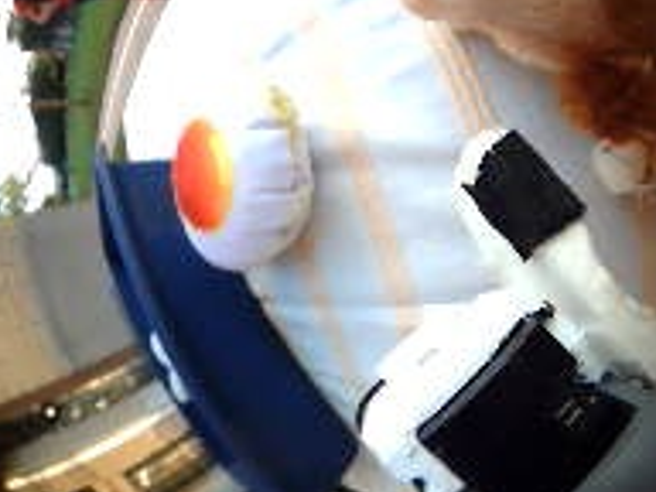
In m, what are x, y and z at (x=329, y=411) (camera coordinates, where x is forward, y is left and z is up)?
(0.222, -0.001, -0.155)

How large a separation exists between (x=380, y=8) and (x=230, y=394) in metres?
0.268

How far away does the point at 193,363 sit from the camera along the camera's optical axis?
0.172 m

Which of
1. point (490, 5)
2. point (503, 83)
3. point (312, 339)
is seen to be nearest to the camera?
point (490, 5)

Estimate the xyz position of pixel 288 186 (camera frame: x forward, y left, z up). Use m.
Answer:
(0.121, 0.019, 0.028)

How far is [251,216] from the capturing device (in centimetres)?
12.2

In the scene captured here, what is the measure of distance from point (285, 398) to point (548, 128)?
251mm

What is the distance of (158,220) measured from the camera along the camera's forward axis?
203mm

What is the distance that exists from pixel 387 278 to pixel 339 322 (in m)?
0.058

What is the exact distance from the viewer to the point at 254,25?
144 mm

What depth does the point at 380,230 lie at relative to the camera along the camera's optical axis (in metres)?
0.140

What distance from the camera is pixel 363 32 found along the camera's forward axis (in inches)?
4.12

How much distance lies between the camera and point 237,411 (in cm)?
17.4

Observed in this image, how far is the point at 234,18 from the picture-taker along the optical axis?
0.154 m

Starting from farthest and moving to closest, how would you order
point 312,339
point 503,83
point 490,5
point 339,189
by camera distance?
point 312,339
point 339,189
point 503,83
point 490,5

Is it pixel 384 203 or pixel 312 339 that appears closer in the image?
pixel 384 203

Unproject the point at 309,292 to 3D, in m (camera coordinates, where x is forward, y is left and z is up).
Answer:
(0.194, 0.014, -0.035)

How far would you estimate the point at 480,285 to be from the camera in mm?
116

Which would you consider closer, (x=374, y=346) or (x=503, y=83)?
(x=503, y=83)

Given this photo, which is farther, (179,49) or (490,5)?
(179,49)

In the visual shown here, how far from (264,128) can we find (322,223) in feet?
0.237

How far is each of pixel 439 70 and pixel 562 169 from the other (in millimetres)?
69

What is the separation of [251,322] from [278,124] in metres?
0.172
